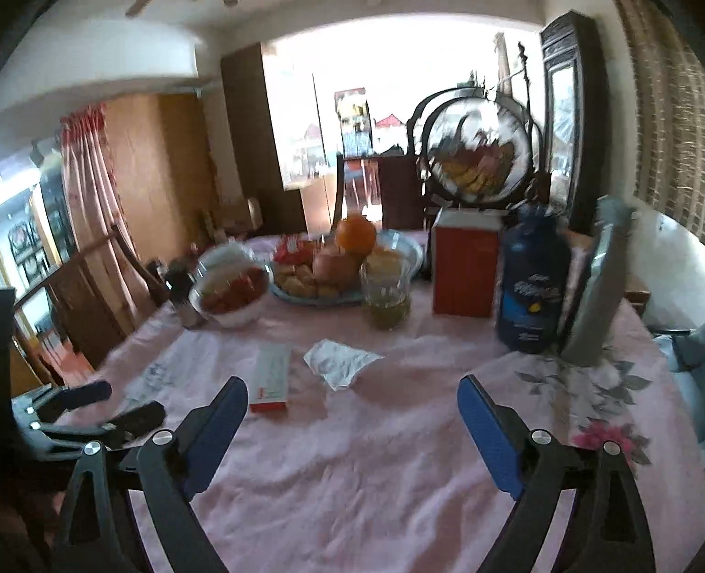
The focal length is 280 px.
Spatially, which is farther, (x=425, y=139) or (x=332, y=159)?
(x=332, y=159)

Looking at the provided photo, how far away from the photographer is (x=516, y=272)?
0.281 meters

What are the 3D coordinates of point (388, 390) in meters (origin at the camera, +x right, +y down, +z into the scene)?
(0.041, 0.117, 0.302)

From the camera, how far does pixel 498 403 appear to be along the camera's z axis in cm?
25.6

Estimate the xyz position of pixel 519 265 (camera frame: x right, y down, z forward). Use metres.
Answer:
(0.187, -0.026, 0.276)

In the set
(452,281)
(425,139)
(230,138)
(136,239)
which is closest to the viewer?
(452,281)

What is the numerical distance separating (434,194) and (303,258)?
11.18 inches

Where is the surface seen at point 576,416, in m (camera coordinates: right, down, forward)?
(0.247, 0.139, 0.212)

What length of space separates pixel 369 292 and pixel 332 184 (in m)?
2.800

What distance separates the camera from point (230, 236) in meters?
2.215

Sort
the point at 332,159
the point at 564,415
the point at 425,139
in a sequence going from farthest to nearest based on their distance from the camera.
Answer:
the point at 332,159
the point at 425,139
the point at 564,415

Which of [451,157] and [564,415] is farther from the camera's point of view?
[451,157]

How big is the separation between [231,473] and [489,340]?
1.160 ft

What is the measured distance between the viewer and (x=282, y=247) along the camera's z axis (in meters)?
0.594

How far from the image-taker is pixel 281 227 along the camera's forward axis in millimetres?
2416

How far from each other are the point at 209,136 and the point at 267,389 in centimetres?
262.8

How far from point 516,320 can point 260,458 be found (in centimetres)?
32.9

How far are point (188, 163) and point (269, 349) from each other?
2.343 metres

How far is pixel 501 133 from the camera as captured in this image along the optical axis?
1.289ft

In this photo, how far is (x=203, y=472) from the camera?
6.5 cm

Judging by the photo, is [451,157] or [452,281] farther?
[451,157]

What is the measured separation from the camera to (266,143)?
82.21 inches

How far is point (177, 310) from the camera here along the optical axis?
44.5 centimetres
